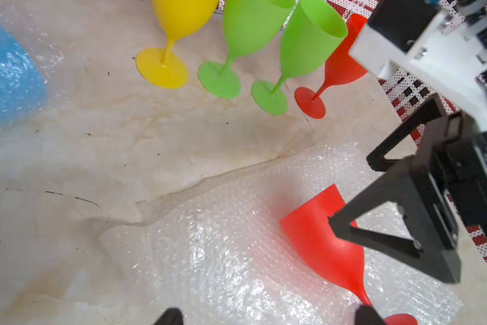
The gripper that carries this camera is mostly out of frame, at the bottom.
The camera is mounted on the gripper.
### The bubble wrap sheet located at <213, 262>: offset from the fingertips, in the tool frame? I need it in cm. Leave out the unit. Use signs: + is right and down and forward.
[-6.0, 15.1, 17.4]

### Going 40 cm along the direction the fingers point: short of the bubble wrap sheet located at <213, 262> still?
no

